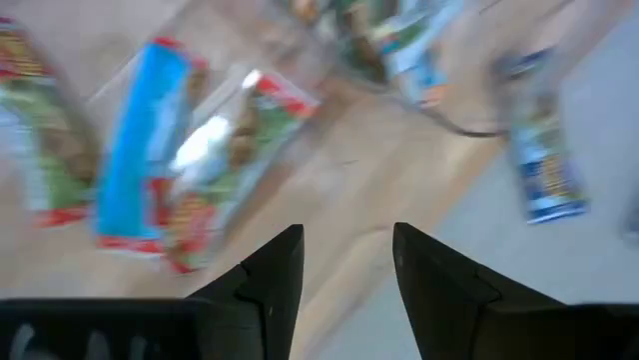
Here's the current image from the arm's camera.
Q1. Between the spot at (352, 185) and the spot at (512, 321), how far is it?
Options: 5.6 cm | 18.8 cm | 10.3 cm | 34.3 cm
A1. 18.8 cm

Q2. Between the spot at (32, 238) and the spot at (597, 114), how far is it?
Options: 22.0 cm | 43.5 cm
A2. 43.5 cm

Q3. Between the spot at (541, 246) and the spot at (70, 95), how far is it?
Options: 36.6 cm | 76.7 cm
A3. 36.6 cm

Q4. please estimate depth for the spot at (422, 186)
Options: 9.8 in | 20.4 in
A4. 9.8 in

